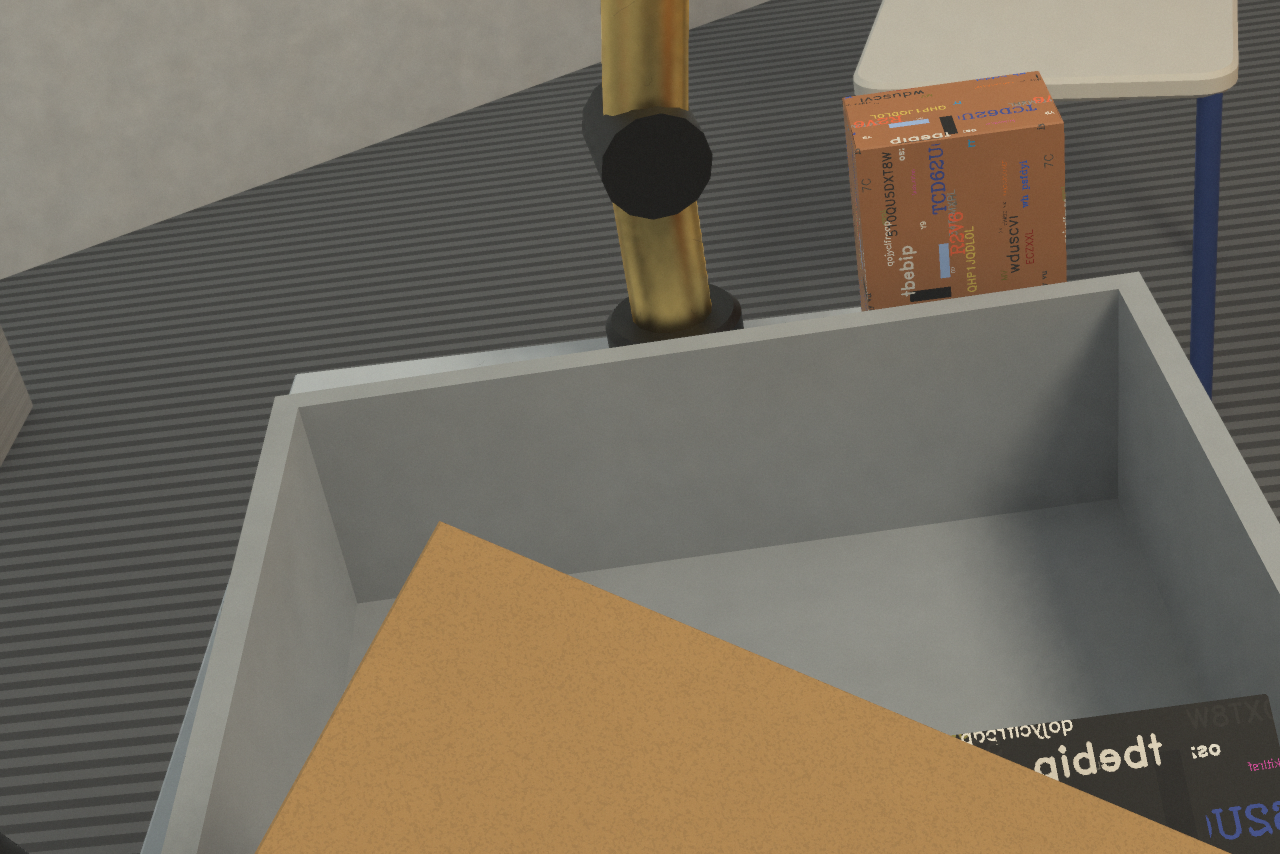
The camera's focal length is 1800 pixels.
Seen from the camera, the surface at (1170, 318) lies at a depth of 2452 millimetres.
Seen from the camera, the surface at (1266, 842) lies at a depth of 534 millimetres.
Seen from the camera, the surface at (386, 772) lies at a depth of 442 millimetres.
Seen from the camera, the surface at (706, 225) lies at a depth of 2877 millimetres.
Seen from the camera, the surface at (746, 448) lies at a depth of 844 millimetres.
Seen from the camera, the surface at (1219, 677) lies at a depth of 722 millimetres.
